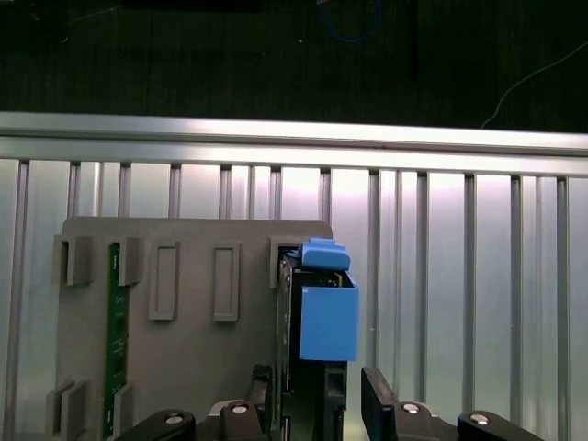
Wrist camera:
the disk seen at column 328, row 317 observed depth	13 centimetres
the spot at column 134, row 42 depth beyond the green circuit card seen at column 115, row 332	82 centimetres
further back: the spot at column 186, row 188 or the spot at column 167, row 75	The spot at column 167, row 75
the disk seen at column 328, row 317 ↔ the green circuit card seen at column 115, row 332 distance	19 centimetres
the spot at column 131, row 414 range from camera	27 centimetres
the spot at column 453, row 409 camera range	29 centimetres
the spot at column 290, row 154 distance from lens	29 centimetres
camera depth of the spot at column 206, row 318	27 centimetres
